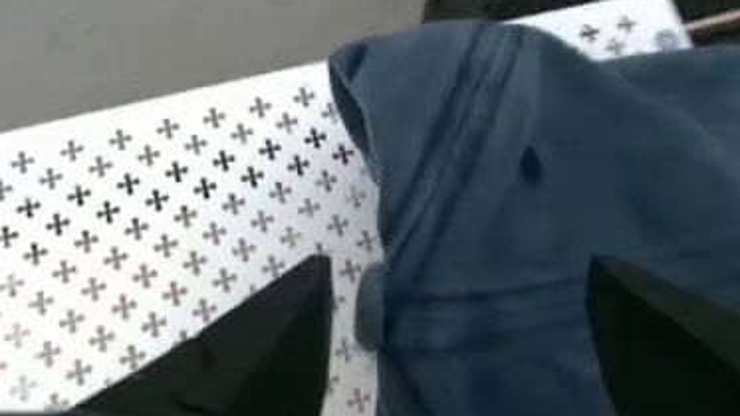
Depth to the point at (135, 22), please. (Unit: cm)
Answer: The point at (135, 22) sits about 129.3cm away.
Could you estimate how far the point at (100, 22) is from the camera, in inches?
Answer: Somewhere near 50.9in.
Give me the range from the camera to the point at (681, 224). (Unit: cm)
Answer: 16.4cm or so.
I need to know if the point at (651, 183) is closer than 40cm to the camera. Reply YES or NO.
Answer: YES
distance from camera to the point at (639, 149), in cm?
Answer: It's about 16.4cm away.
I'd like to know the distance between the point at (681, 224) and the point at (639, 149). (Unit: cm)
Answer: Roughly 2.2cm in a straight line.
